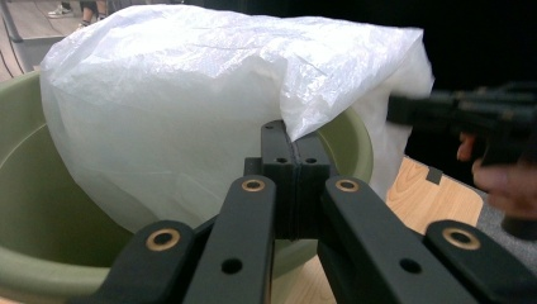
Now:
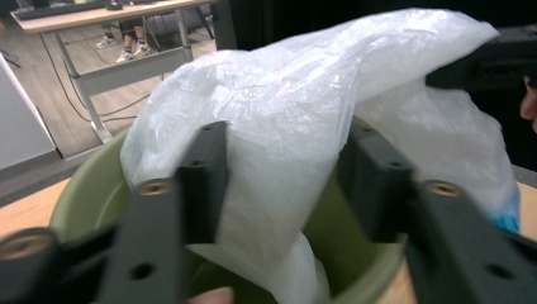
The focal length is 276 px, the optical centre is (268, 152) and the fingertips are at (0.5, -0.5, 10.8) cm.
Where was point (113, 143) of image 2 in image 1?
[26, 79]
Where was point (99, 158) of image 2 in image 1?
[5, 92]
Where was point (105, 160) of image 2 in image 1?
[12, 95]
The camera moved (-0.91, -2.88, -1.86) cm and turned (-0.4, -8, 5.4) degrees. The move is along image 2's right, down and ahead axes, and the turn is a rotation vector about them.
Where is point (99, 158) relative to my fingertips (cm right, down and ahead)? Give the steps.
In image 1: (5, 92)
Lens distortion: small
Without the rotation = (5, 92) rotated by (0.4, 8, -5.4) degrees = (66, 117)
Parallax in y = 117 − 158 = -41 px
Pixels from centre = 117 − 152 = -35 px
Depth = (focal length × move down − pixels from centre × move ahead) / parallax = (276 × (-2.88) − (-35) × (-1.86)) / (-41) = (-794.88 − 65.1) / (-41) = -859.98 / (-41) = 21.0 cm
Right of the camera = (x − centre x) × depth / focal length = (99 − 268) × 21.0 / 276 = -12.9 cm
Down from the camera = (y − centre y) × depth / focal length = (158 − 152) × 21.0 / 276 = 0.5 cm
Offset = (right, down, depth) − fingertips = (-12.9, 0.5, 21.0) − (0.5, -0.5, 10.8) = (-13.4, 1.0, 10.2) cm
Would the fingertips close on that exact spot? no
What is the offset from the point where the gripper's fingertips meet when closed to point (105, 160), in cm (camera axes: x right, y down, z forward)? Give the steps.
In image 1: (12, 95)
Lens distortion: small
Without the rotation = (12, 95) rotated by (0.4, 8, -5.4) degrees = (72, 119)
Parallax in y = 119 − 160 = -41 px
Pixels from centre = 119 − 152 = -33 px
Depth = (focal length × move down − pixels from centre × move ahead) / parallax = (276 × (-2.88) − (-33) × (-1.86)) / (-41) = (-794.88 − 61.38) / (-41) = -856.26 / (-41) = 20.9 cm
Right of the camera = (x − centre x) × depth / focal length = (105 − 268) × 20.9 / 276 = -12.3 cm
Down from the camera = (y − centre y) × depth / focal length = (160 − 152) × 20.9 / 276 = 0.6 cm
Offset = (right, down, depth) − fingertips = (-12.3, 0.6, 20.9) − (0.5, -0.5, 10.8) = (-12.8, 1.1, 10.1) cm
Would the fingertips close on that exact spot? no
